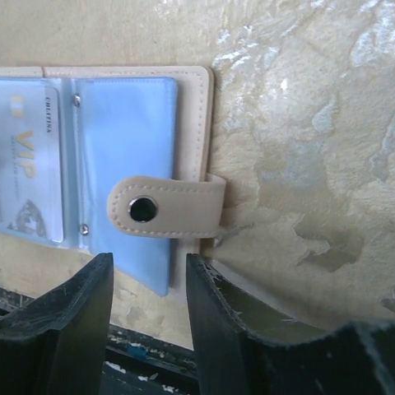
Question: The holder located at [196, 124]: left or right of the hand?
Answer: Right.

Question: How far forward is the holder located at [196, 124], measured from the fingertips along where the gripper points (cm)?
Answer: Roughly 3.6 cm ahead of the tips.

